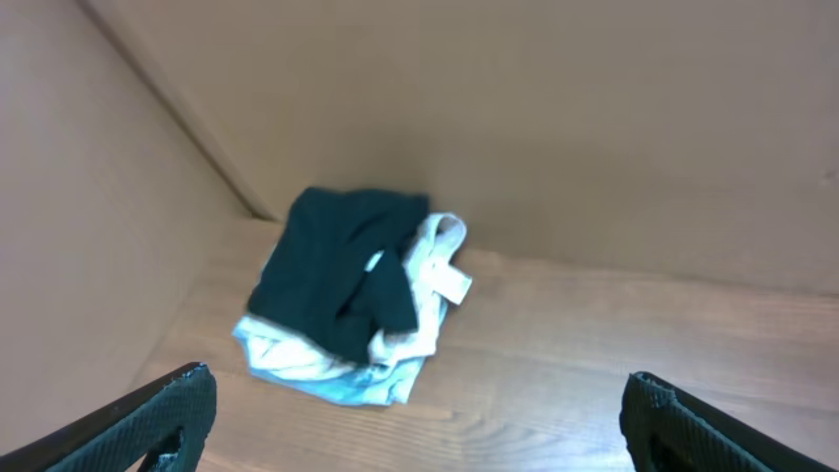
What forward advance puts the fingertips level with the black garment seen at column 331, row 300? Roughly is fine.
33 centimetres
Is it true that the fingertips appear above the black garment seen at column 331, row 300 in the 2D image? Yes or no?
no
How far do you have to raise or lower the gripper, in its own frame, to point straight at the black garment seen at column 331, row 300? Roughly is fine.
down 21 centimetres
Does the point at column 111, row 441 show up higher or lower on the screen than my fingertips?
lower
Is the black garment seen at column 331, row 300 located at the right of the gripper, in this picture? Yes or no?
no
